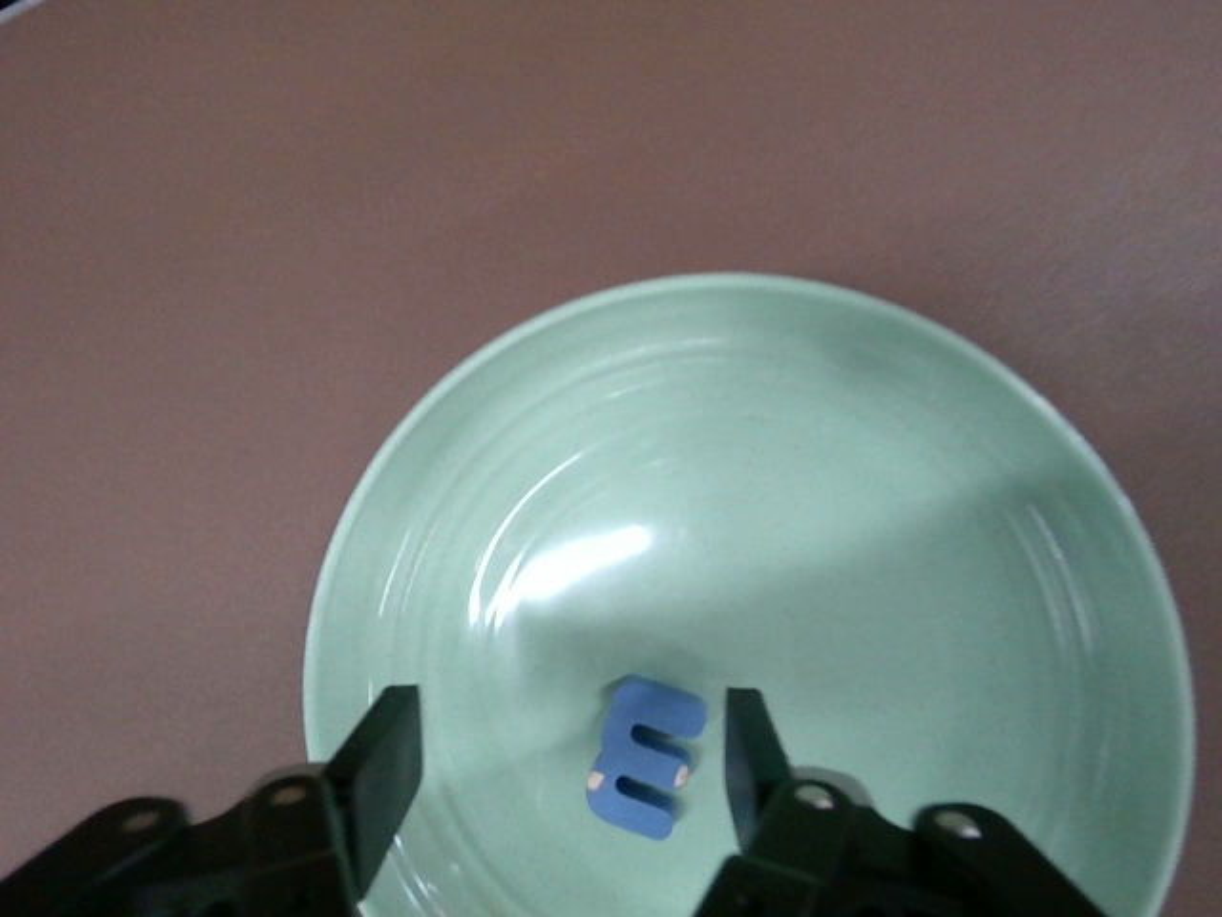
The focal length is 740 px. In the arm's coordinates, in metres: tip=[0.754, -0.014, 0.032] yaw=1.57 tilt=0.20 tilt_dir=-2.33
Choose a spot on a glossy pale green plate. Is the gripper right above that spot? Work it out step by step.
Glossy pale green plate: pixel (821, 438)
Spot straight below the gripper: (594, 708)
Error right in the image ≈ 0.060 m
Error up in the image ≈ 0.069 m
Image right, in the arm's axes = (cos(yaw), sin(yaw)) = (cos(1.57), sin(1.57)) = (0.001, 1.000)
Image up, in the arm's axes = (-sin(yaw), cos(yaw)) = (-1.000, 0.001)
Move = error right × image right + error up × image up = 0.060 × (0.001, 1.000) + 0.069 × (-1.000, 0.001) = (-0.069, 0.060) m
Target = tip + move = (0.754, -0.014) + (-0.069, 0.060) = (0.685, 0.046) m
Distance to move = √((-0.069)² + 0.060²) = 0.091 m
Lined up (within 0.02 m)? 0.091 ≥ 0.02, so no
